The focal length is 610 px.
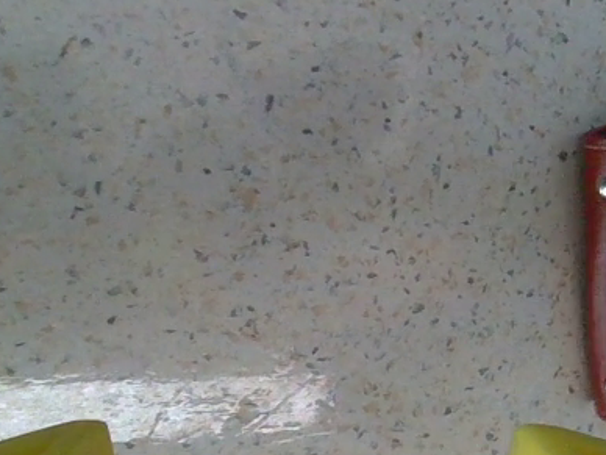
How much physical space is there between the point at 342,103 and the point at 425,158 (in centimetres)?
3.1

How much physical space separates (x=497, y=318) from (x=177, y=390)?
0.106 metres

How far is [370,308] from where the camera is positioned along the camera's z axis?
0.578 feet

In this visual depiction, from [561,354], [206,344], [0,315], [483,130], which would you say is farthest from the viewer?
[561,354]

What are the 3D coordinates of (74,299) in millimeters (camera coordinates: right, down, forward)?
(-53, 17, 140)

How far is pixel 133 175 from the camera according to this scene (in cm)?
14.0

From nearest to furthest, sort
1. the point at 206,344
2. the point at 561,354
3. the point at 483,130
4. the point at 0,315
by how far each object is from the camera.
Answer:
the point at 0,315 < the point at 206,344 < the point at 483,130 < the point at 561,354

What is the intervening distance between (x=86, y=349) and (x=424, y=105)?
11.0 centimetres

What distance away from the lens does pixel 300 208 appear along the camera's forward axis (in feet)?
0.526

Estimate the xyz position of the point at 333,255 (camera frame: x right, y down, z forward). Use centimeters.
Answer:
(0.8, 0.8, 16.7)

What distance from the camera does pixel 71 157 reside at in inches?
5.27

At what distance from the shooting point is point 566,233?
205 mm

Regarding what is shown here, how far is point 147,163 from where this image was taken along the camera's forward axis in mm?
141

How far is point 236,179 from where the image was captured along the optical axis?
0.497 feet

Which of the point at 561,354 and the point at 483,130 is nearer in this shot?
the point at 483,130

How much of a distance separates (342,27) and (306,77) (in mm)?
16

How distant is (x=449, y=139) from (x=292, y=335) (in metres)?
0.072

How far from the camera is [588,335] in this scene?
0.218 m

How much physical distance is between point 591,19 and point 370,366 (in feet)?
0.423

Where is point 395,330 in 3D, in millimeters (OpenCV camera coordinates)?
(28, 31, 182)

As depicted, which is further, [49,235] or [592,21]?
[592,21]

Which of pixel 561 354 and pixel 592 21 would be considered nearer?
pixel 592 21

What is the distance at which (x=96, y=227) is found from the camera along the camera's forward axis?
13.9 centimetres
